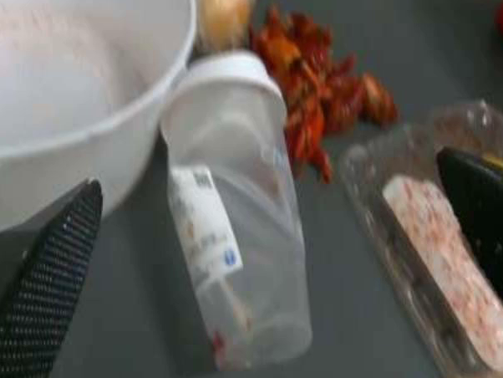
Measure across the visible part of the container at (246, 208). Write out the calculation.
Physical size ≈ 7.7 cm
Opposite edges: (175, 219), (296, 202)
Size in the image = √((296 - 175)² + (219 - 202)²) = 122 px
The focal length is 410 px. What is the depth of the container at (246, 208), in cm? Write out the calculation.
Depth = focal length × physical size / size in the image = 410 × 7.7 / 122 = 25.9 cm
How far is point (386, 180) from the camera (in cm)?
32.8
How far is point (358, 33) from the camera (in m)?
0.47
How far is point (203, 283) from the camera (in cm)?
21.0
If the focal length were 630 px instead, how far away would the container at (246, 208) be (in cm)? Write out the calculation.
Depth = focal length × physical size / size in the image = 630 × 7.7 / 122 = 39.8 cm
